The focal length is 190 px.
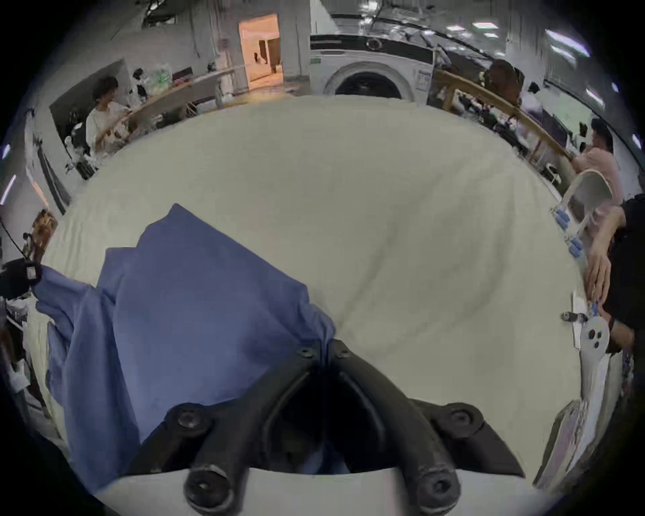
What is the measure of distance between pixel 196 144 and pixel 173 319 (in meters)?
0.379

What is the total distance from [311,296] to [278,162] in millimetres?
181

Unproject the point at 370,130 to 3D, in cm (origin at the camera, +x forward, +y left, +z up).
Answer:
(27.9, -8.4, 22.2)

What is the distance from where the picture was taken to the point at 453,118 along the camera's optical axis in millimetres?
433

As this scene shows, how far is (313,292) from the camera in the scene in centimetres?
12.8

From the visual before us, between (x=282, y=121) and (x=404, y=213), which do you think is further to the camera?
(x=282, y=121)

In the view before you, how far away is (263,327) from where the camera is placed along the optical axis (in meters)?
0.109

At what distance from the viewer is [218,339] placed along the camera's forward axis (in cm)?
10.2

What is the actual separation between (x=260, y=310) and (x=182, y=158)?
1.173 ft

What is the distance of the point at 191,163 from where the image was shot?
24.8cm

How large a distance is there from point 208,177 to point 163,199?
76mm

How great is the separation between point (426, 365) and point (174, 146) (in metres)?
0.607

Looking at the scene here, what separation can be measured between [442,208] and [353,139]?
6.77 inches

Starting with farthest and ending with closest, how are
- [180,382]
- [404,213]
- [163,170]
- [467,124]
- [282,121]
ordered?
[467,124] > [282,121] > [163,170] > [404,213] > [180,382]

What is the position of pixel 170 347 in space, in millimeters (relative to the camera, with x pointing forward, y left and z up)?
(96, 106, -62)

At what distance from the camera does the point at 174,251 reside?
0.430 feet

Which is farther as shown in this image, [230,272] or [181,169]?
[181,169]

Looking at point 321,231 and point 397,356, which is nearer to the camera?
point 397,356

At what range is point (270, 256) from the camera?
0.470ft

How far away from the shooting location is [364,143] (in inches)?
9.73

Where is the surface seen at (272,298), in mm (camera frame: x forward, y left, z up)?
(118, 32, -25)

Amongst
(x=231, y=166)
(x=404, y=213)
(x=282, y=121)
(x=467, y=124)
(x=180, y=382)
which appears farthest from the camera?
(x=467, y=124)

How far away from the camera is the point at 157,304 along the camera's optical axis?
0.108 m
